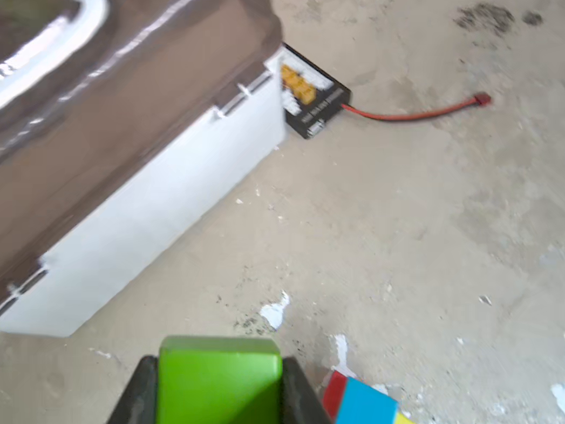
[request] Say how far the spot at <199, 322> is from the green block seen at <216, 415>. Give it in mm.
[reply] 276 mm.
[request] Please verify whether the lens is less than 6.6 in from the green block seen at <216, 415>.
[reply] Yes.
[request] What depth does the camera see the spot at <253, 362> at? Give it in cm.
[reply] 8.7 cm.
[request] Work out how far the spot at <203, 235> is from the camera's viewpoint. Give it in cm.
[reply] 37.7 cm.
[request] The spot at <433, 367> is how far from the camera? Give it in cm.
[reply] 32.2 cm.
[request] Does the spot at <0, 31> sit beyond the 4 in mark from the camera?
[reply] Yes.
